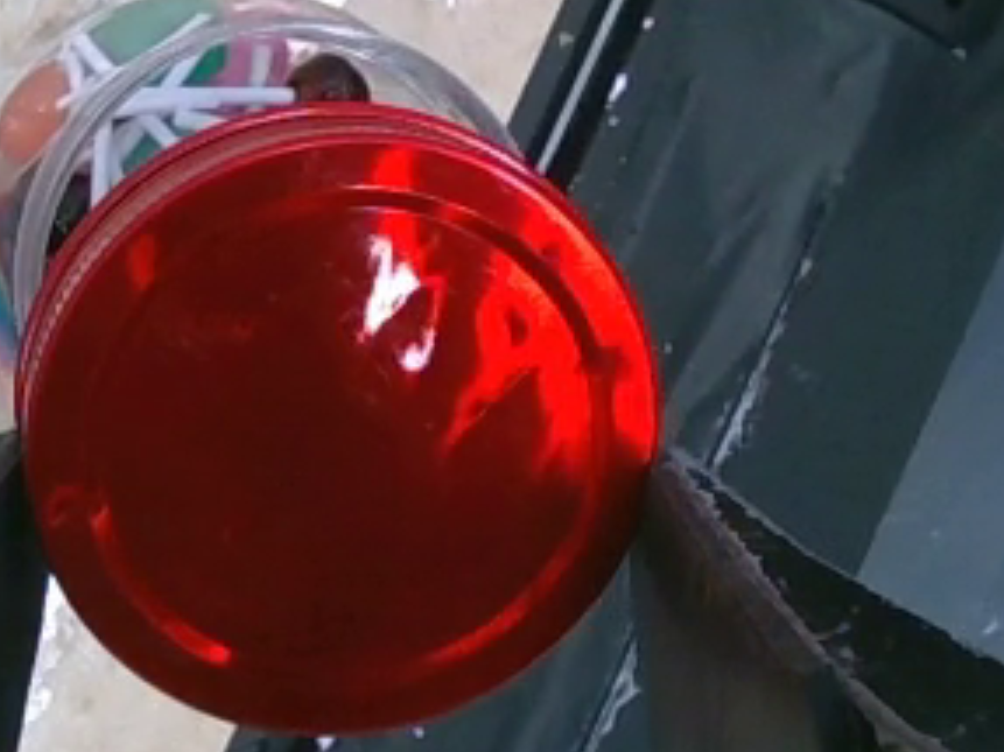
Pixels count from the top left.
Question: Not the length, the width: how wide is the red lid, in mm? Answer in JSON.
Answer: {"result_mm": 59}

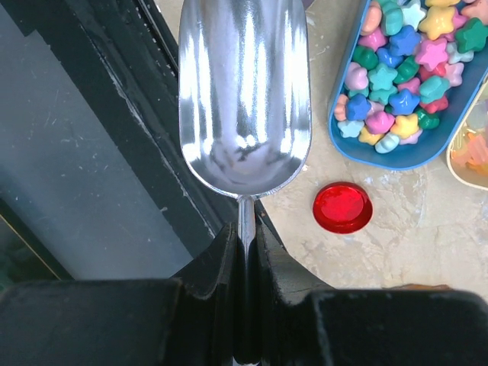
Question: Not the length, the width: how wide is the round red lid, in mm? Answer in JSON.
Answer: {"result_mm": 65}

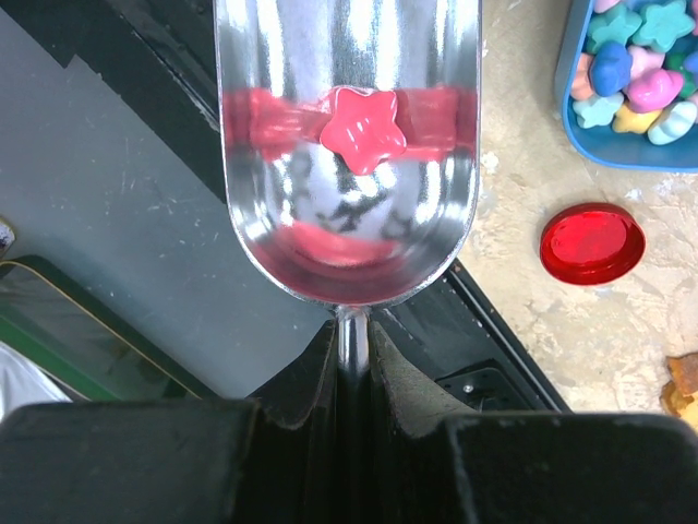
Question: Not the length, the width: how wide is the pink star-shaped candy, in mm? Answer in JSON.
Answer: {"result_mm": 22}

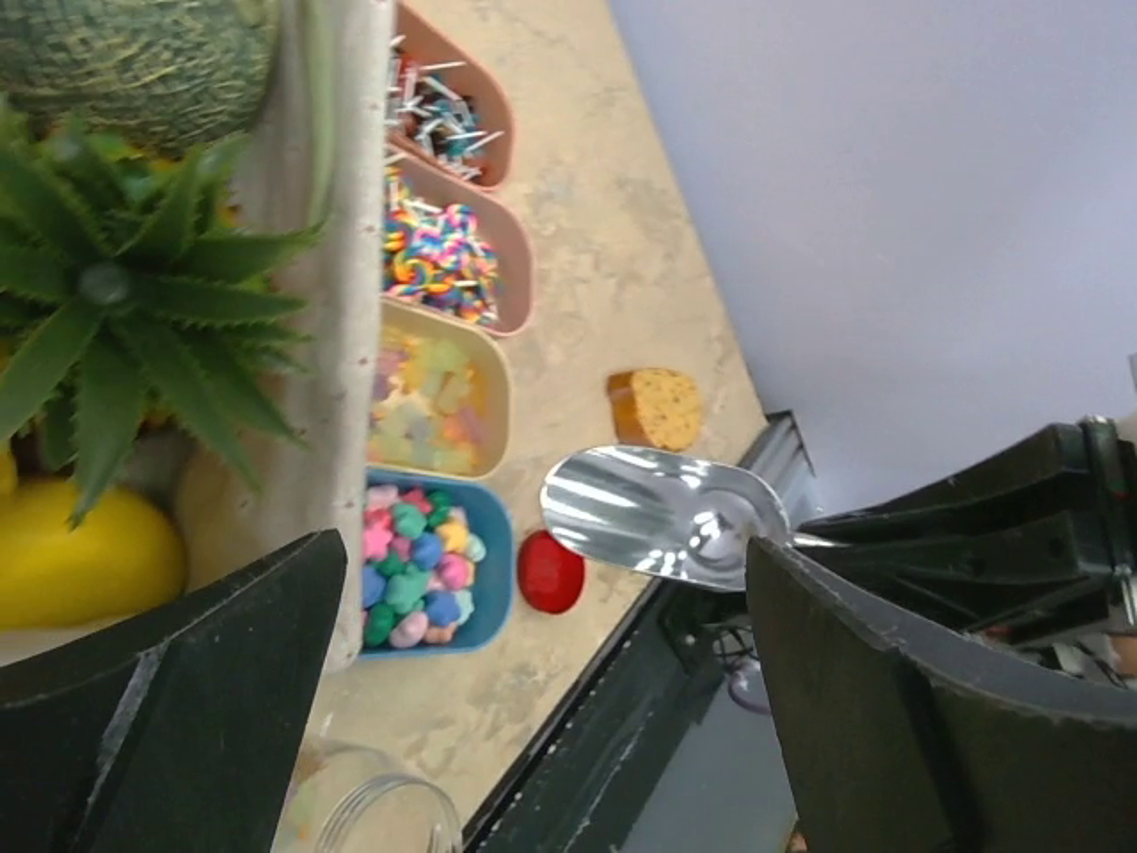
Question: Not the length, the width: how wide is the metal scoop, in mm? Answer in JSON.
Answer: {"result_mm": 56}

